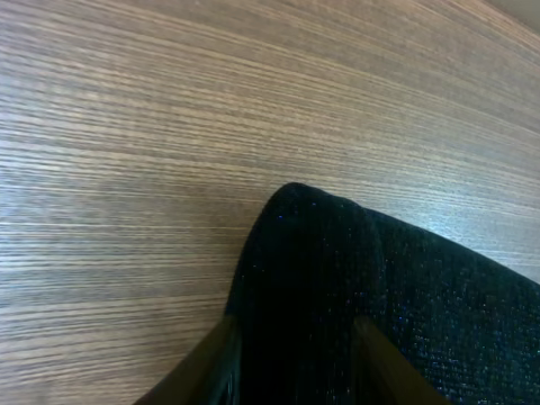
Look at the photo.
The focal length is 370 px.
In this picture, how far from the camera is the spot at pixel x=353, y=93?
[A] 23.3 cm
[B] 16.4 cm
A
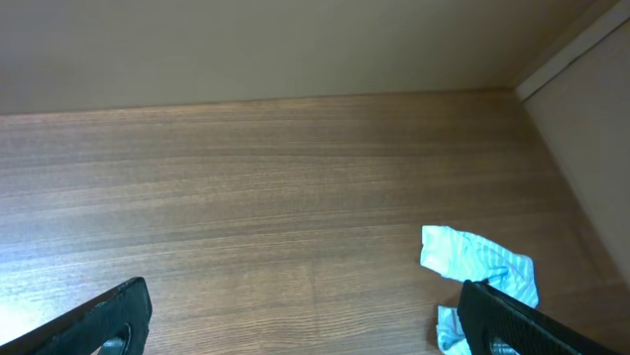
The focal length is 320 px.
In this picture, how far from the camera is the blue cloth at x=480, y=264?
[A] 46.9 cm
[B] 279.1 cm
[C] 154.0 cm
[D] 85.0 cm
A
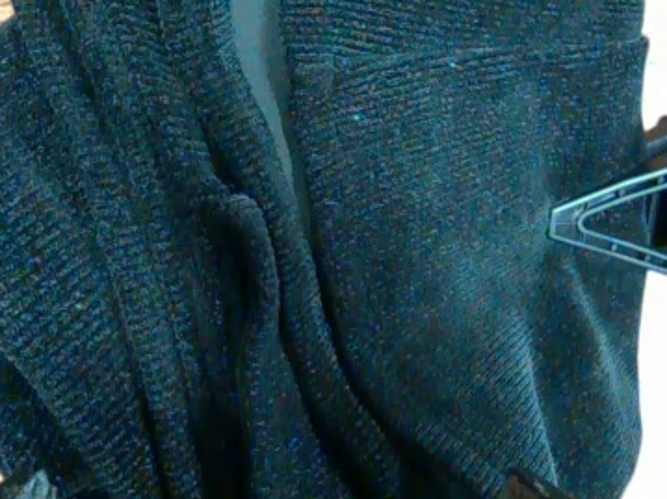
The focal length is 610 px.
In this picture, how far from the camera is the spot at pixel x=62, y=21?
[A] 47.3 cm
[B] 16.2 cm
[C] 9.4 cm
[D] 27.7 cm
B
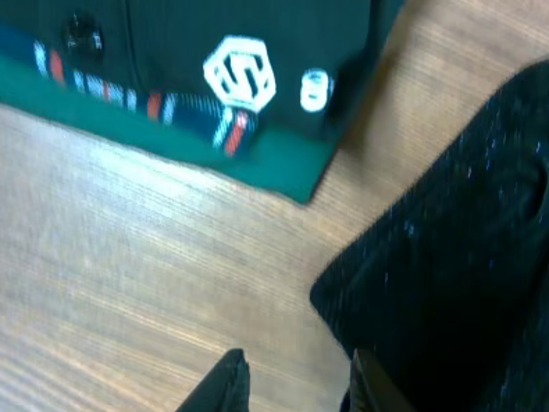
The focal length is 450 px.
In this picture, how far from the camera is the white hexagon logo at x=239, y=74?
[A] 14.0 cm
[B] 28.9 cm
A
